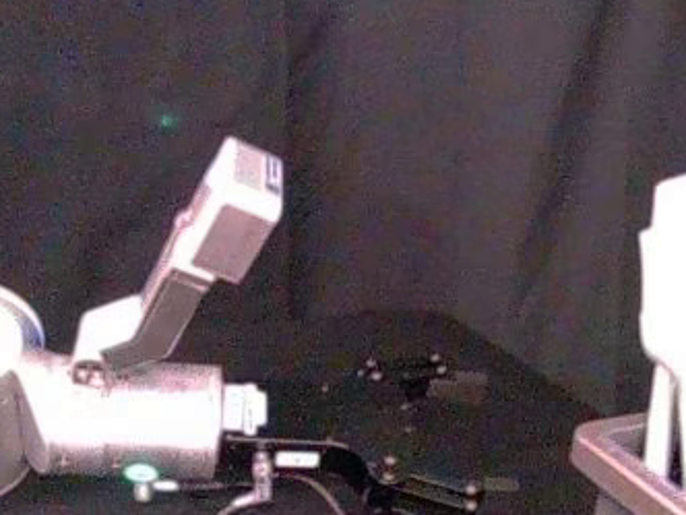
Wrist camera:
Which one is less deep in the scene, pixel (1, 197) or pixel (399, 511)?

pixel (399, 511)

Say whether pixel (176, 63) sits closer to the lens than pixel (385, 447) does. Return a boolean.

false

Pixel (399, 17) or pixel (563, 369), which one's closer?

pixel (399, 17)

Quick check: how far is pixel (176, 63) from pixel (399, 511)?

roughly 489 millimeters

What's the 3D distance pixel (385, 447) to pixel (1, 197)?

roughly 497 millimeters

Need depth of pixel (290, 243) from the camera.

roughly 840 millimeters

